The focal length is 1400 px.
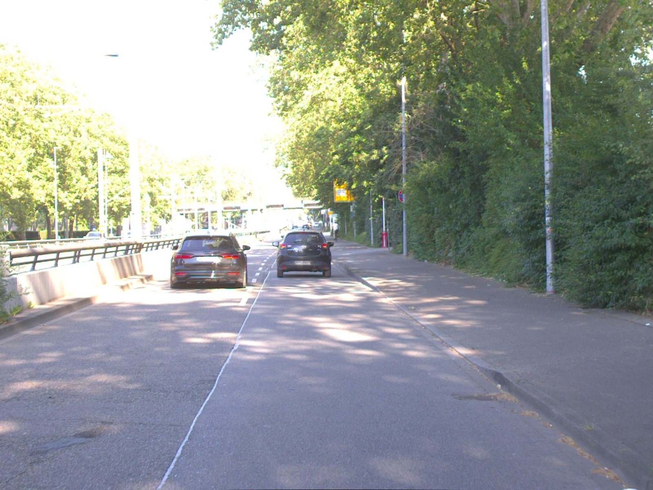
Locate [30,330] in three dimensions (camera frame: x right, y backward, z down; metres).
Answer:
(-4.36, -20.61, 1.25)

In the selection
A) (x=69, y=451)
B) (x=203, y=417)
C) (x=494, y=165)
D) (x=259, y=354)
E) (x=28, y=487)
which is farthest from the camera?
(x=494, y=165)

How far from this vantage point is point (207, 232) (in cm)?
3499

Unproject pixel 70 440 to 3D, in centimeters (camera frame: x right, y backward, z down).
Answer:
(-186, -1018, 141)

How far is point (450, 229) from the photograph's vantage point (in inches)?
1882

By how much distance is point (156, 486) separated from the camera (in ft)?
27.6

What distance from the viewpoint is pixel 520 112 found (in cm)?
3083

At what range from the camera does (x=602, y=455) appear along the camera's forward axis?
9.36 m

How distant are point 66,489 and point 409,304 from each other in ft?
65.3

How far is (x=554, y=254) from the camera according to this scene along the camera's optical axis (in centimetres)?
2744

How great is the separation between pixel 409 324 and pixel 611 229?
12.2 feet

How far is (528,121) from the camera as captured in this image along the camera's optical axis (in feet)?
101

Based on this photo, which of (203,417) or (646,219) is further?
(646,219)

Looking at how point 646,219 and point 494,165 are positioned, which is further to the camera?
point 494,165

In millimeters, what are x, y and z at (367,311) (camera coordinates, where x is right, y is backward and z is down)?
(777, -26277, 1238)

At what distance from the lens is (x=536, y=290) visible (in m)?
28.7

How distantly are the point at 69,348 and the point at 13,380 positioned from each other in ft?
12.1

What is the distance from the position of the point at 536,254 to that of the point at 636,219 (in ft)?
27.8

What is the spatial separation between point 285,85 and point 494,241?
28569 mm

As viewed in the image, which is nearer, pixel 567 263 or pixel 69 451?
pixel 69 451

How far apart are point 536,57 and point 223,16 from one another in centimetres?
803

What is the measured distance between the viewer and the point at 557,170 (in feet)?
86.7

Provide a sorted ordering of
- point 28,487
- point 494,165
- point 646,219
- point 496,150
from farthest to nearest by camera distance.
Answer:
point 494,165 > point 496,150 > point 646,219 > point 28,487
